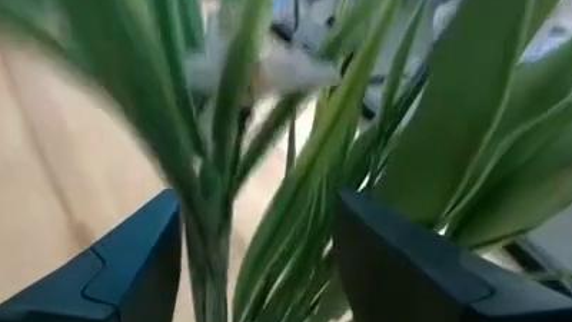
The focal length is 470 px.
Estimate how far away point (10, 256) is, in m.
0.314
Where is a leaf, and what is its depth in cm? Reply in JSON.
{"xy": [442, 142], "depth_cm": 10.3}
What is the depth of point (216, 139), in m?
0.104
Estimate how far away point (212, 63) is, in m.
0.098
